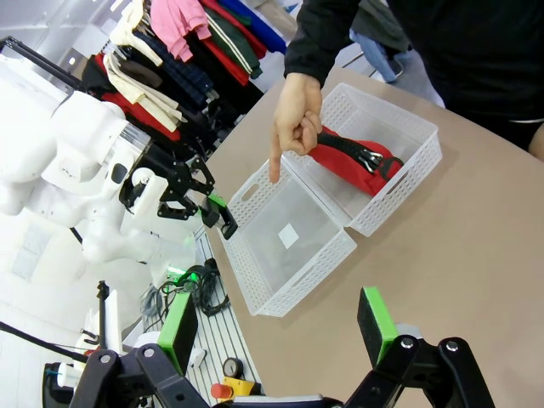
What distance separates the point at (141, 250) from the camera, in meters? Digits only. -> 0.933
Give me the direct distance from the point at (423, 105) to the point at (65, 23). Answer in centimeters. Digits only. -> 445.0
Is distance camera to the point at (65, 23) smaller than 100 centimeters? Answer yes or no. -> No
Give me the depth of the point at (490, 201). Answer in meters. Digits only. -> 0.377
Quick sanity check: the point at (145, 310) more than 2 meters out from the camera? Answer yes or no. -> No
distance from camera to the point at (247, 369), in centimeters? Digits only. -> 70.6
